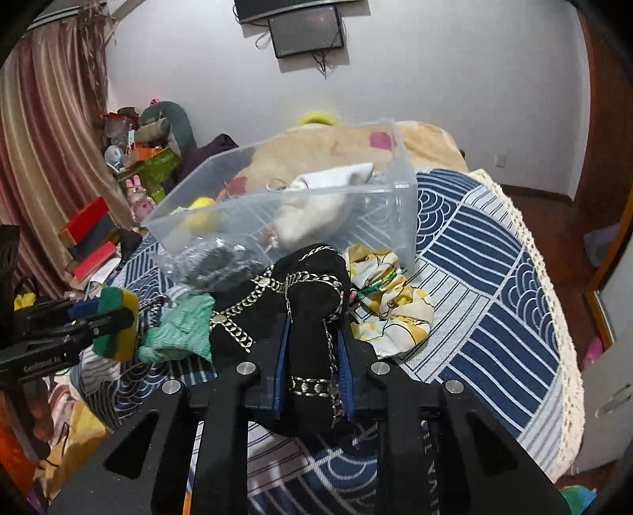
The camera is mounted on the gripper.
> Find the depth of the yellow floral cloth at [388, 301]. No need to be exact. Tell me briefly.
0.15 m, roughly.
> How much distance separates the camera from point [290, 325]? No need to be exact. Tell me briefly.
Depth: 0.11 m.
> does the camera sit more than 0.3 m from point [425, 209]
No
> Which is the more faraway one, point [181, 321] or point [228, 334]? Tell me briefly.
point [181, 321]
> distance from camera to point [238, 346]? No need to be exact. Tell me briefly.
Close to 0.13 m.
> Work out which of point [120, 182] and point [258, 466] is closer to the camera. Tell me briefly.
Point [258, 466].
